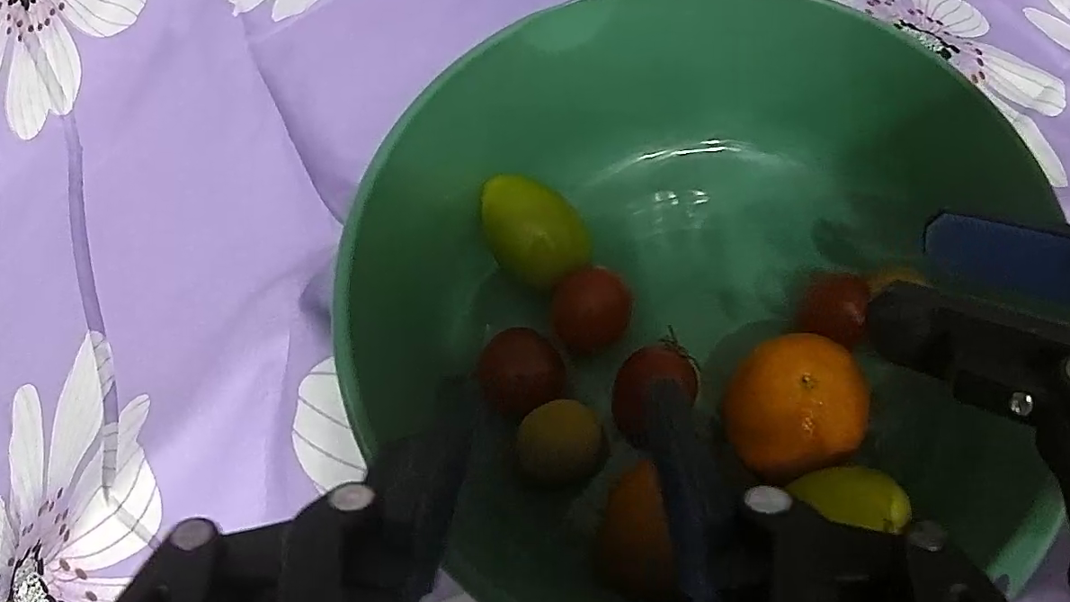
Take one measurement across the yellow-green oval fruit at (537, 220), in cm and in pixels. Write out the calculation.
Actual size ≈ 3.2 cm
Opposite edges: (491, 254), (566, 201)
Apparent size = sqrt((566 - 491)^2 + (254 - 201)^2) = 92 px
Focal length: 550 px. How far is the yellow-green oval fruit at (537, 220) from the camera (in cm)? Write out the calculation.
Depth = focal length * actual size / apparent size = 550 * 3.2 / 92 = 19.1 cm
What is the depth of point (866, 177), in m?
0.194
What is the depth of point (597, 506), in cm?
15.9
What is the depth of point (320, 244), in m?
0.202
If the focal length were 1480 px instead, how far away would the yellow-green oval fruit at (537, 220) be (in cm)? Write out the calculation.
Depth = focal length * actual size / apparent size = 1480 * 3.2 / 92 = 51.5 cm
